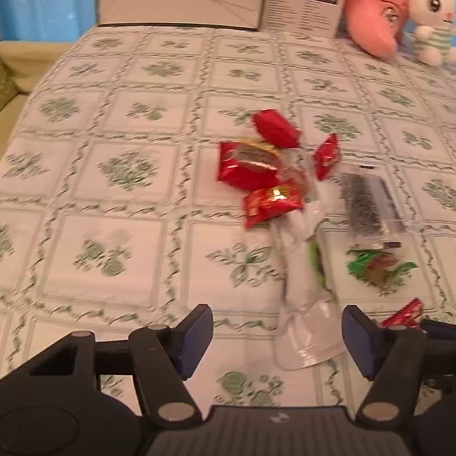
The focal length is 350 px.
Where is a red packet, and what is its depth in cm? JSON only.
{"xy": [270, 124], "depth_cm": 29.8}
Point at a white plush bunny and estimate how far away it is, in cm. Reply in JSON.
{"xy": [432, 5], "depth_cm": 47.7}
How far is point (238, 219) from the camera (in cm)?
26.6
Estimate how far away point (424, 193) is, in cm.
32.7
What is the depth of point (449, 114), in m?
0.45
